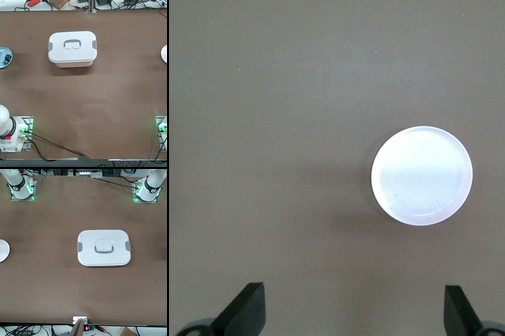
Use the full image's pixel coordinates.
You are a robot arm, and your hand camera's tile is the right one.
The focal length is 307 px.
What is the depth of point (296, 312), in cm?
62.8
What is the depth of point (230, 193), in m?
0.575
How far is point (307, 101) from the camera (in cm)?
54.4
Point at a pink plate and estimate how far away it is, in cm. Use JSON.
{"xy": [422, 176], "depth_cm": 56.8}
